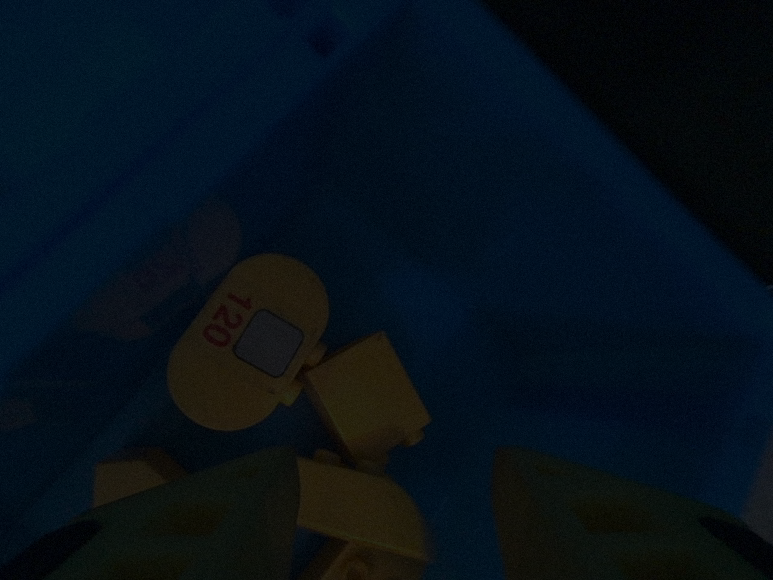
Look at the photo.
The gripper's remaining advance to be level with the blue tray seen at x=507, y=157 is 64 millimetres.
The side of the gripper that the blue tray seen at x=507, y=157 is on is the right.
